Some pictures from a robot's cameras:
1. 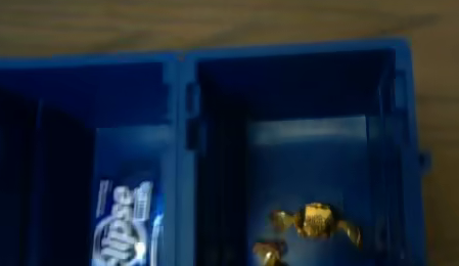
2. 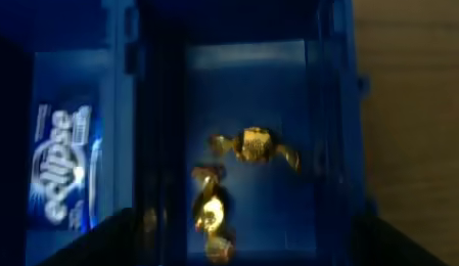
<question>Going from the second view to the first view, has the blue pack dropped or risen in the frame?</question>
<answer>Dropped</answer>
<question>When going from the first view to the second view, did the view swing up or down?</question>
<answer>Down</answer>
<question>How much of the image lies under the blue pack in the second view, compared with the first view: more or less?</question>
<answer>More</answer>
